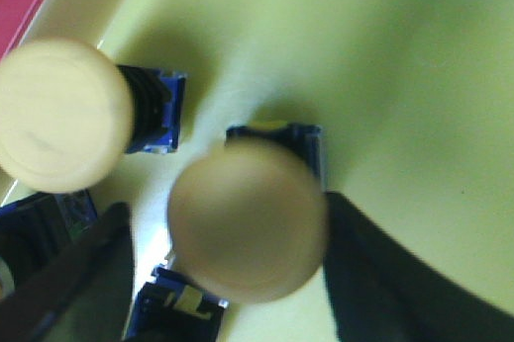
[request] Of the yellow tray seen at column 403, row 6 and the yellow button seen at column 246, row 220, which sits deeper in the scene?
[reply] the yellow tray
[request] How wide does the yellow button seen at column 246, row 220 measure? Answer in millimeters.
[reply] 35 millimeters
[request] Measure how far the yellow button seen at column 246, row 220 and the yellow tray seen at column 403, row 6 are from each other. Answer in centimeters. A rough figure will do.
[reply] 11 centimeters
